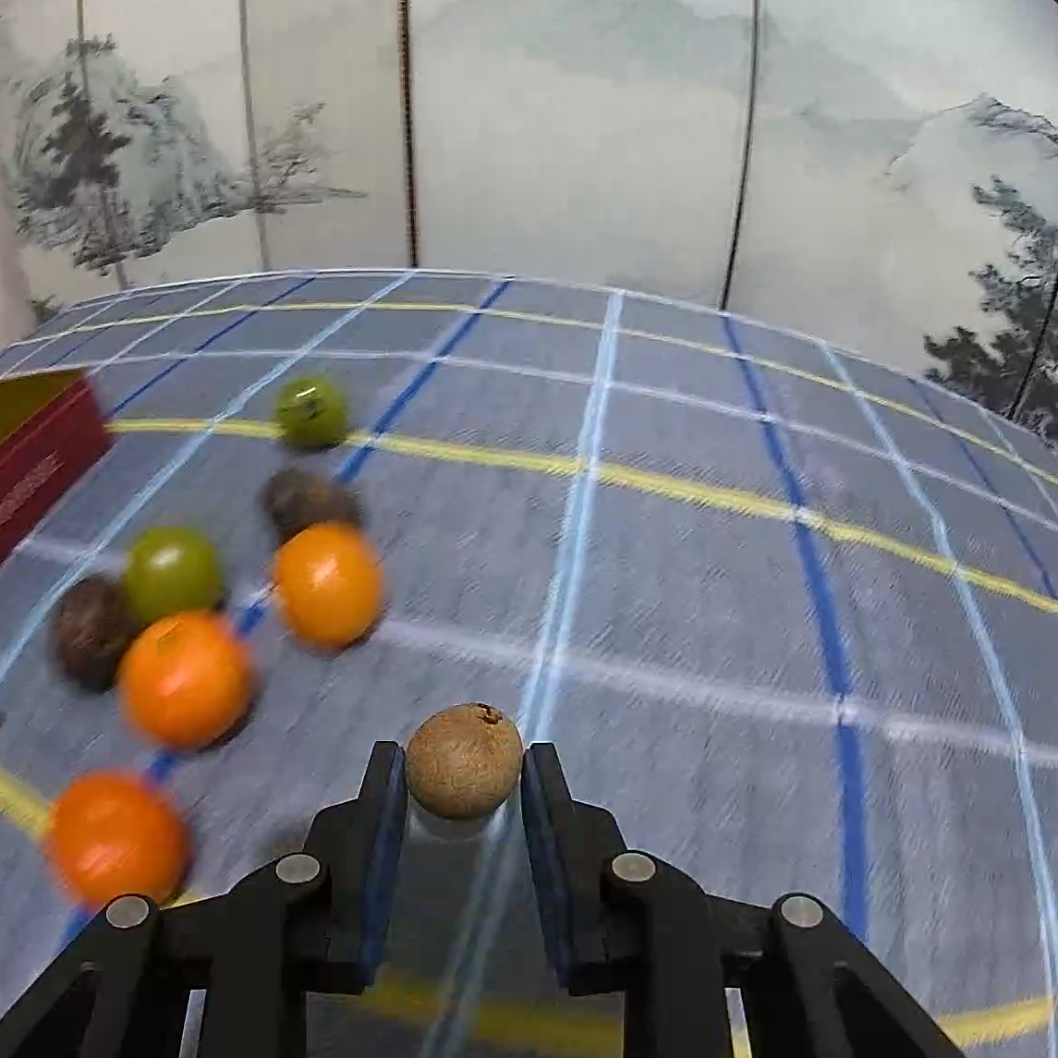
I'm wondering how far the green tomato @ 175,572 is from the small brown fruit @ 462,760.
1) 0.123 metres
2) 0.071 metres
1

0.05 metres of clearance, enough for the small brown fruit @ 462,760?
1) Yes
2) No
1

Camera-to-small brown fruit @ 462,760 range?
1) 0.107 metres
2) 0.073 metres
1

